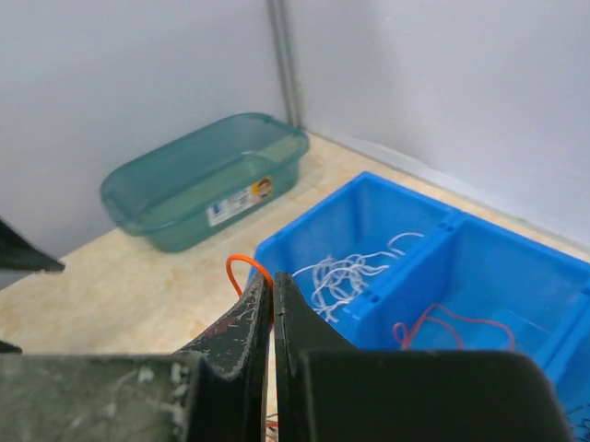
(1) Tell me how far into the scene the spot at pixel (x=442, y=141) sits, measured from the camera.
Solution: 0.696 meters
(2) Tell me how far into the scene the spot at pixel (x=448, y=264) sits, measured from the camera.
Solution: 0.489 meters
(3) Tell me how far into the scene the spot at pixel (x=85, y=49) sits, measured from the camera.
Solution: 0.635 meters
